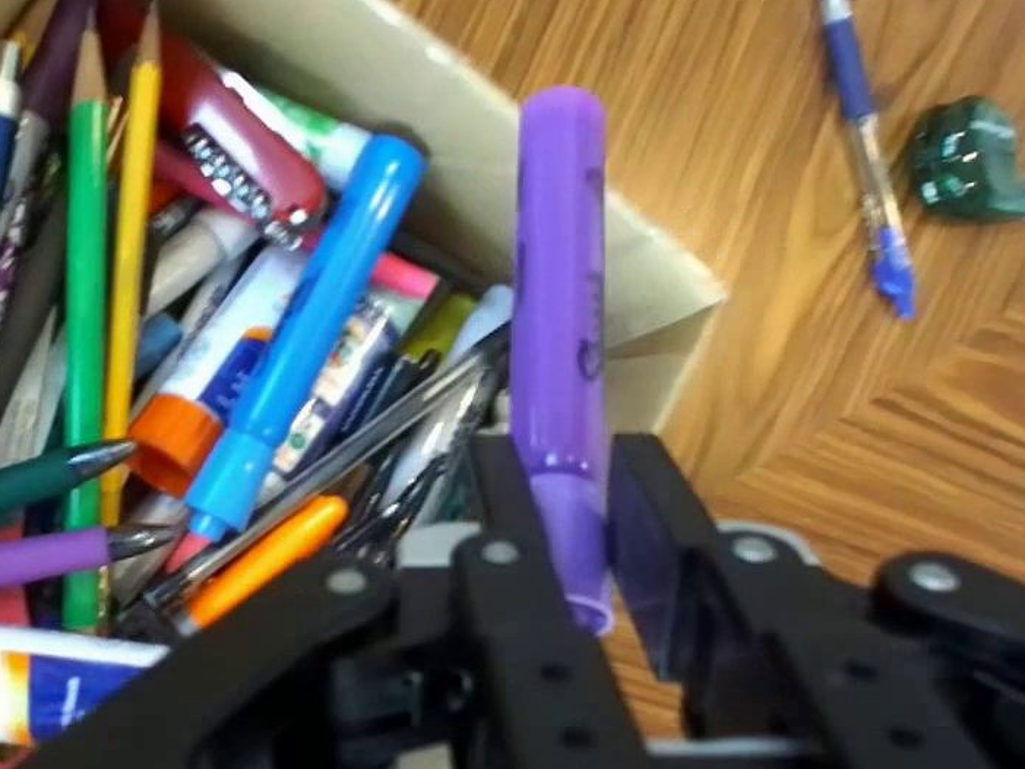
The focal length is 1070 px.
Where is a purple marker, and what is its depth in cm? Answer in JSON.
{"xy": [560, 284], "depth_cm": 18.5}
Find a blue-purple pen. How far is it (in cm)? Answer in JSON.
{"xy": [856, 119], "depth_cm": 44.1}
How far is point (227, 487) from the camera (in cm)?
27.6
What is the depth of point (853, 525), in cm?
44.2
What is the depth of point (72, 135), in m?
0.271
